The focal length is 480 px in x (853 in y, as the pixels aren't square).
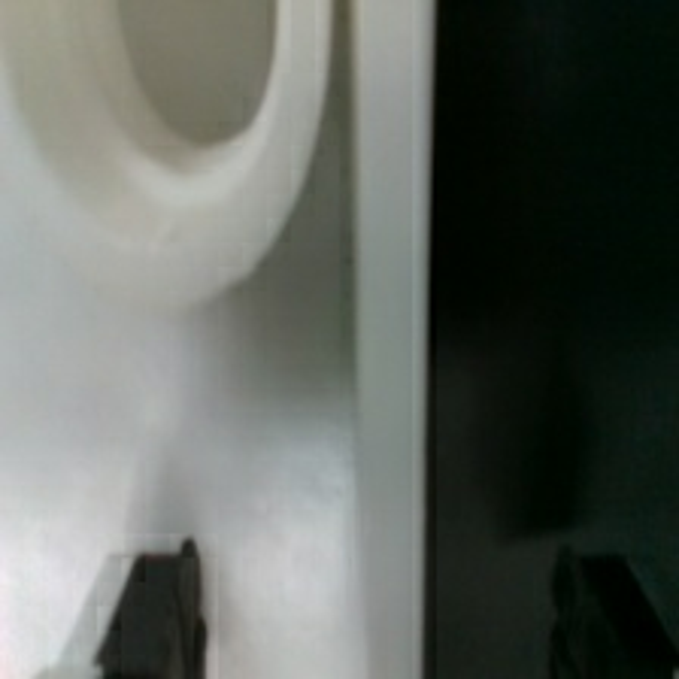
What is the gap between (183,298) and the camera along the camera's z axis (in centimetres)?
7.0

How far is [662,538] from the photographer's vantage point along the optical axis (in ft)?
0.322

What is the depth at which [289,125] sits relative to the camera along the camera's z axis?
6.7 cm

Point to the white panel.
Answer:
[183,395]

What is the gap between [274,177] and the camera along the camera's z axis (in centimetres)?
6.8

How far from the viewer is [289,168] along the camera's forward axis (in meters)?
0.068

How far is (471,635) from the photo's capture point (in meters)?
0.101
